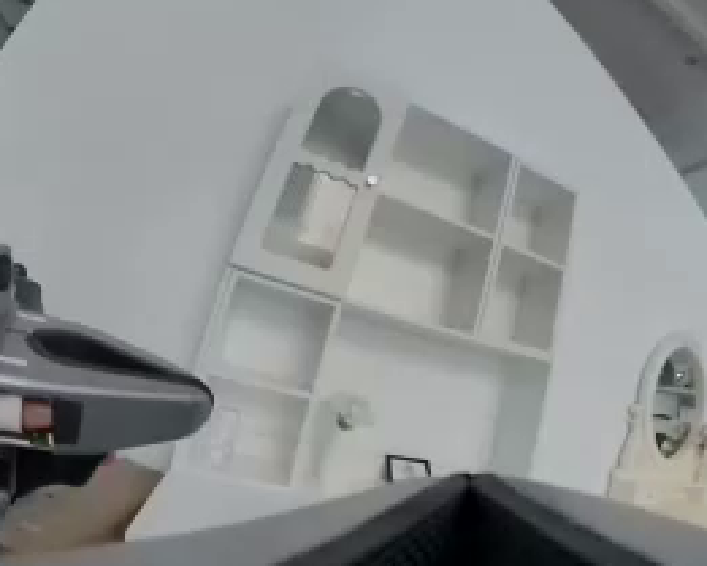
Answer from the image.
Quick one: depth of the spot at (700, 261)? Roughly is fine.
1.7 metres.
Depth reading at the spot at (700, 301)? Roughly is fine.
1.7 metres.
Work out how far the spot at (497, 415) is from the spot at (700, 261). Roughly is fine.
1.6 metres.
Depth reading at the spot at (597, 166)? Roughly is fine.
1.6 metres.
Please report the distance between the lens and the spot at (106, 231). Roughly is fine.
1.1 metres.
At what distance from the camera does the spot at (253, 423) appear? Roughly is fine.
1.1 metres.
How much more distant from the viewpoint is the spot at (497, 415) than the spot at (226, 464)? Roughly is fine.
0.3 metres.
